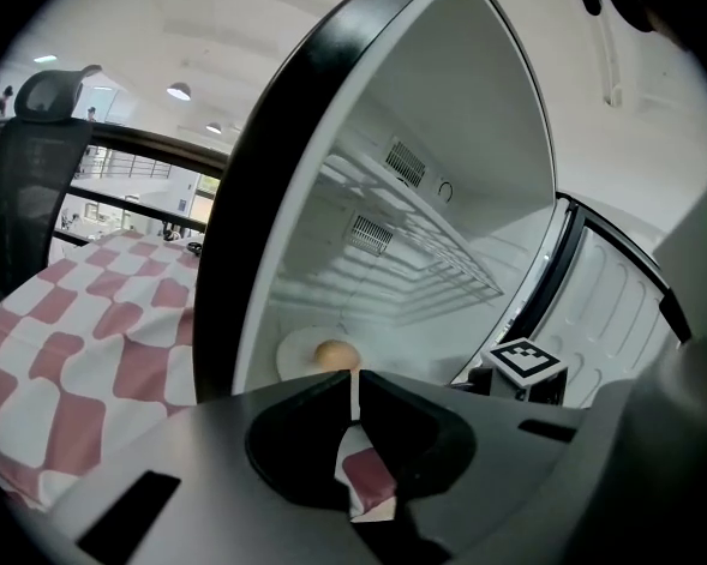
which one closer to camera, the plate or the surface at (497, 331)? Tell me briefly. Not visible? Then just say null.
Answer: It's the plate.
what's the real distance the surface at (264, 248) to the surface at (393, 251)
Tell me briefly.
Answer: roughly 33.0 cm
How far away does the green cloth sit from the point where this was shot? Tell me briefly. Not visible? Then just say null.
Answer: null
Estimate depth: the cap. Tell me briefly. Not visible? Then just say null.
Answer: null
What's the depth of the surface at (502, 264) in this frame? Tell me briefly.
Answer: Close to 28.2 cm.
